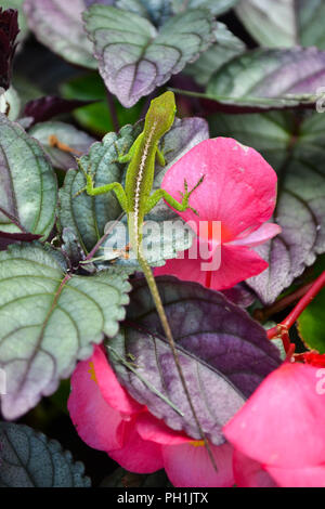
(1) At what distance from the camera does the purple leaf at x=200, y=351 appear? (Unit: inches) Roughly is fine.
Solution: 12 inches or so.
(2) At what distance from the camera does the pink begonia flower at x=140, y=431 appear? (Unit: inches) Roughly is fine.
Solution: 11 inches or so.
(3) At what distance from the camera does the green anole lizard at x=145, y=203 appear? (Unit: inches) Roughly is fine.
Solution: 13 inches or so.
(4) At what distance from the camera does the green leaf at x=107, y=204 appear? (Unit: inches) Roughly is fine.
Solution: 13 inches or so.
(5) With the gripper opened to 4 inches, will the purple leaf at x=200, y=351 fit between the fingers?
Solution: yes
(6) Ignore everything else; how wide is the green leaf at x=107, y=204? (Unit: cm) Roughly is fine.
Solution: 5 centimetres or so.
